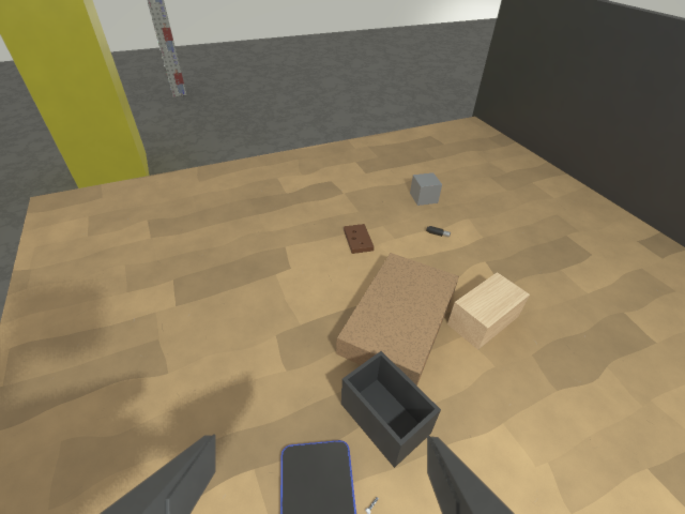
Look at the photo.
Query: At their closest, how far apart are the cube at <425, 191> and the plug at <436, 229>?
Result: 7.9 centimeters.
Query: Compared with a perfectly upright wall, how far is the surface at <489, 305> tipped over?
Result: 90°.
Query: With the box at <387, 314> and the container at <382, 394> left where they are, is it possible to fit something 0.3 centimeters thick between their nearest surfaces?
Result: Yes.
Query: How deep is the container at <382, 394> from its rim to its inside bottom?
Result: 5.6 centimeters.
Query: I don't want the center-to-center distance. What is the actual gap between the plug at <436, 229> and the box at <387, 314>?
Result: 12.2 centimeters.
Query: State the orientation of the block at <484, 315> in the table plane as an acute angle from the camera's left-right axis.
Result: 38°.
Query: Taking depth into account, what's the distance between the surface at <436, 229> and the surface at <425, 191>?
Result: 9.8 centimeters.
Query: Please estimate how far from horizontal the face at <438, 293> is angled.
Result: 0°.
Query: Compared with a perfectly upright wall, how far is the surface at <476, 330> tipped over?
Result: 0°.
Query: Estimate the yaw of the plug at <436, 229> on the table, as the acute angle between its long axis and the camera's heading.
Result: 69°.
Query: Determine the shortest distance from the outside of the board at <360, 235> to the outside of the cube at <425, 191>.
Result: 13.5 centimeters.
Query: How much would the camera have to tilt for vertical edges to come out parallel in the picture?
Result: 43°.
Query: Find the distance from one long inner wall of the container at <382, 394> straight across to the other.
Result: 5.1 centimeters.
